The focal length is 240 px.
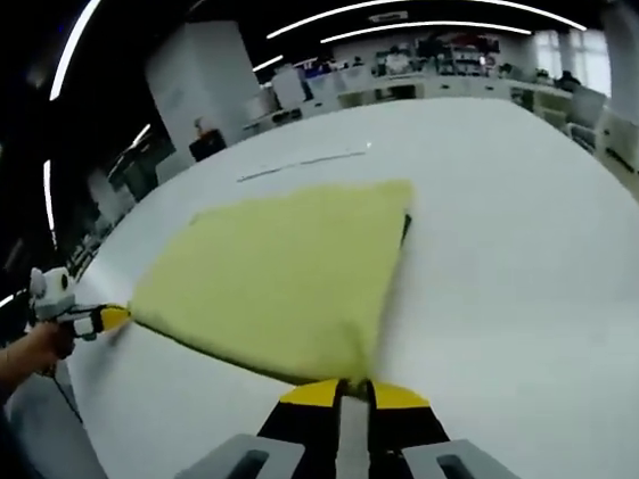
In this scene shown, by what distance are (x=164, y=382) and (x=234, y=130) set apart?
9.718 ft

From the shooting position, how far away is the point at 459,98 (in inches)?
26.16

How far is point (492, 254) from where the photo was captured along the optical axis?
143 millimetres

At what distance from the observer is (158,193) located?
44.94 inches

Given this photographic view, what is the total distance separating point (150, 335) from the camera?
0.688 feet

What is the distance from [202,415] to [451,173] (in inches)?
13.24

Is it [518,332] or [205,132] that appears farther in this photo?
[205,132]

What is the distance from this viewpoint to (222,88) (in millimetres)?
2368

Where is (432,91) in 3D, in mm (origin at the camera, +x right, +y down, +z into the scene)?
(912, -1330, 1650)

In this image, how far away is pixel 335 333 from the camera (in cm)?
12.6

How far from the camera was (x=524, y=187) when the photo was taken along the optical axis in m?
0.188

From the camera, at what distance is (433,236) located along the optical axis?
0.179 metres

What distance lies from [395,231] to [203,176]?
800 mm

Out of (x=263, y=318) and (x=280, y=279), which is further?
(x=280, y=279)

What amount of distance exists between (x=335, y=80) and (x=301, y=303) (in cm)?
241.0

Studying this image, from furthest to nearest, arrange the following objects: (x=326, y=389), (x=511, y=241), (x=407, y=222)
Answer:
(x=407, y=222) > (x=511, y=241) > (x=326, y=389)

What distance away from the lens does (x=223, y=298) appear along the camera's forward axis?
0.597 feet

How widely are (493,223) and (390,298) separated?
11.5 cm

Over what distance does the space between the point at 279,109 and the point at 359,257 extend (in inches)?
102.28

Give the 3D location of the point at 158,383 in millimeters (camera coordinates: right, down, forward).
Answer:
(-151, 121, 154)

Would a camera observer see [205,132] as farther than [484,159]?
Yes

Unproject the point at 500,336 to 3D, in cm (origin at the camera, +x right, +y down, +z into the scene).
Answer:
(10.0, 5.1, 9.8)

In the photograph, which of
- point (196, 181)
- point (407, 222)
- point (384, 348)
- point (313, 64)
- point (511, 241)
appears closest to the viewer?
point (384, 348)
